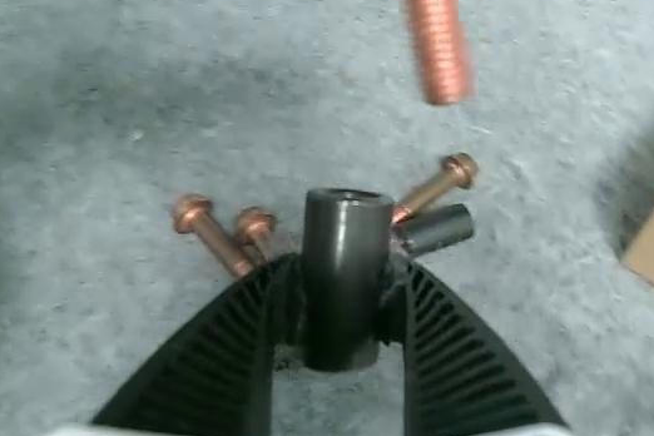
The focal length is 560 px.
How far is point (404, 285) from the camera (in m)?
0.11
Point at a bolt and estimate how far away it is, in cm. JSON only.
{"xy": [460, 168], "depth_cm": 28.4}
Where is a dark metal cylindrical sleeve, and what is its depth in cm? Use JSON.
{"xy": [346, 236], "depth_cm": 11.4}
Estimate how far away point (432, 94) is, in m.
0.09
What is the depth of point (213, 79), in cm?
33.6
